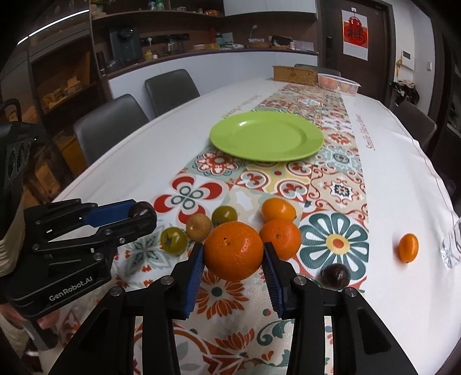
In the photo, is the dark fruit at pixel column 335, row 275 right or left of the small orange fruit at pixel column 232, row 247? Right
In this photo, which way must the green plate at pixel column 268, row 136 travel vertically to reach the dark fruit at pixel column 335, row 275: up or down? Down
The green plate at pixel column 268, row 136 is the goal: which vertical direction on screen gets the small orange fruit at pixel column 232, row 247 there? Up
is the small orange fruit at pixel column 232, row 247 more than 1 cm across Yes
